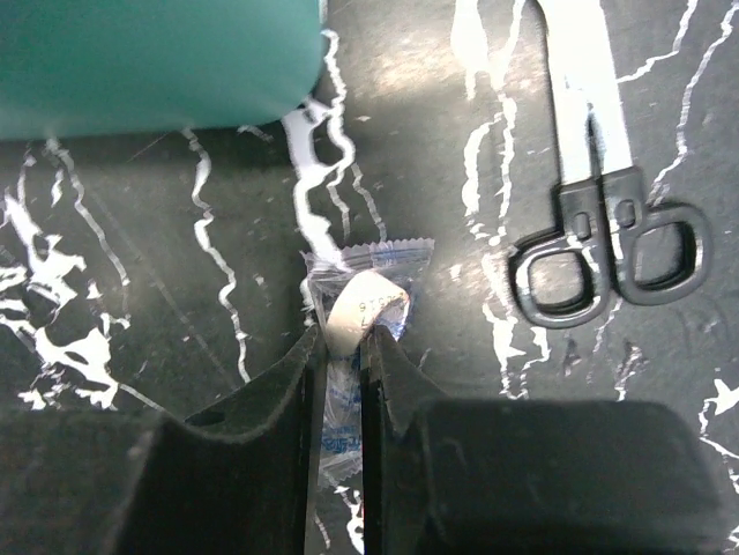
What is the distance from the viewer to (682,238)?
148mm

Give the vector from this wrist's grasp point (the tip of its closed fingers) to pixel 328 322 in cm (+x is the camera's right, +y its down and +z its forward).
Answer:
(-0.5, -0.4, -0.7)

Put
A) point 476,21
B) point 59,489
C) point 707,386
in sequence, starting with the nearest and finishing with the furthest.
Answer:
point 59,489
point 476,21
point 707,386

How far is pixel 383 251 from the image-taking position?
15.0 centimetres

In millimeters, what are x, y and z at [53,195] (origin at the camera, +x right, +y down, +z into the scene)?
(-107, -29, 151)

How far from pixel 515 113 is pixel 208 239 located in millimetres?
107

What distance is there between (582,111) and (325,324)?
0.101 m

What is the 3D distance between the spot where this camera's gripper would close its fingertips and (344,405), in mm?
27

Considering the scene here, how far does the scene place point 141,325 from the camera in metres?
0.164

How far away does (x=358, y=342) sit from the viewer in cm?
14.4

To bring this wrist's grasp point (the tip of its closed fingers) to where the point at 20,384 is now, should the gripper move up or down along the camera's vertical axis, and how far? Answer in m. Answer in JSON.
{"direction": "down", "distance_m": 0.023}

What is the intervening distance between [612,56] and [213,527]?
0.153 meters

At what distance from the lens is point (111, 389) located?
0.173 metres

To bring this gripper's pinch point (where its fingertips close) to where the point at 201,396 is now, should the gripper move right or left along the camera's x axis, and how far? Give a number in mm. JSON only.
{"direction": "left", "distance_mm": 56}

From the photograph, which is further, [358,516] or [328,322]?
[358,516]

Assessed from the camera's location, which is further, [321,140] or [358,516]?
[358,516]

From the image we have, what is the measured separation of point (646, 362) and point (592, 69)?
0.101 metres

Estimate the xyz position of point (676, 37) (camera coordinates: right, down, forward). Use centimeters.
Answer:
(8.8, -7.1, 13.0)

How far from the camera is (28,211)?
6.02 inches

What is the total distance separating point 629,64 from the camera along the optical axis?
13.2cm

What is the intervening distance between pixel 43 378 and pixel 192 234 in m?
0.087

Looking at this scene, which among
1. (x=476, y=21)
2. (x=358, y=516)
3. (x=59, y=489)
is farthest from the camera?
(x=358, y=516)

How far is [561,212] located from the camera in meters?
0.144

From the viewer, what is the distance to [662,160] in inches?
5.52

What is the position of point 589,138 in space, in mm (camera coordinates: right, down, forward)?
(67, -44, 137)

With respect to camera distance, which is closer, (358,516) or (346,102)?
(346,102)

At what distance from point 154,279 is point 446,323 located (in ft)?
0.340
